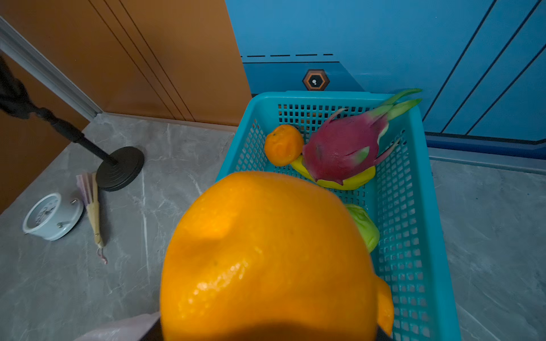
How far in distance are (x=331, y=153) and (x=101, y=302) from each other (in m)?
0.43

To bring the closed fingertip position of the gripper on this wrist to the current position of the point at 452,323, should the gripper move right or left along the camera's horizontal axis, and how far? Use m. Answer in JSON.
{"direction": "right", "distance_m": 0.151}

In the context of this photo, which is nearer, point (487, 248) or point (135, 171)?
point (487, 248)

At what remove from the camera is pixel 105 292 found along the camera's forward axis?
327mm

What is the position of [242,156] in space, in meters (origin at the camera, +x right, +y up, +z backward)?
(-0.039, 0.014, -0.313)

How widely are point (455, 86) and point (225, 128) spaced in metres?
0.44

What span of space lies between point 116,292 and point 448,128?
0.63 metres

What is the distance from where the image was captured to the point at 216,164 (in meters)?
0.42

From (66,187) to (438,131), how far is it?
831 mm

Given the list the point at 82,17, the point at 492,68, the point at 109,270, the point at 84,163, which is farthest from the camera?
the point at 84,163

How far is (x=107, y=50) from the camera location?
437 mm

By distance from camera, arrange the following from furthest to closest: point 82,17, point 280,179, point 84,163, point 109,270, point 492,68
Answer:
1. point 84,163
2. point 82,17
3. point 109,270
4. point 492,68
5. point 280,179

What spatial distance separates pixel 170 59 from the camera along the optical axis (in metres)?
0.40

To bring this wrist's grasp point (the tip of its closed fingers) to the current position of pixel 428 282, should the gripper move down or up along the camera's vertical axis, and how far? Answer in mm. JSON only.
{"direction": "down", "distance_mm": 49}

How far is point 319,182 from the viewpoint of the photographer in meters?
0.33

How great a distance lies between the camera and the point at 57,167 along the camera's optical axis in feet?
1.74

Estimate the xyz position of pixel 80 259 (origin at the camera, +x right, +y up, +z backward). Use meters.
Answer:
(-0.359, -0.171, -0.369)

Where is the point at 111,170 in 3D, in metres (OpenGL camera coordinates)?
(-0.369, -0.010, -0.454)

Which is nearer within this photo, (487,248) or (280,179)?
(280,179)

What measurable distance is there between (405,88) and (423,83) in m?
0.02

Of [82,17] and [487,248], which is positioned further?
[82,17]

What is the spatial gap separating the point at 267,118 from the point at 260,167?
0.09 meters

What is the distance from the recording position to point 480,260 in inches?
10.00

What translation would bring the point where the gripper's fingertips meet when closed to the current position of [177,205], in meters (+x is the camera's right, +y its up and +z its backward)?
(-0.182, -0.025, -0.296)

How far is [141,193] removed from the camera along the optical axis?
0.42m

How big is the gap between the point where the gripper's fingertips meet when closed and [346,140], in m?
0.21

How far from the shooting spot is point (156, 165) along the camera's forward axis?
461mm
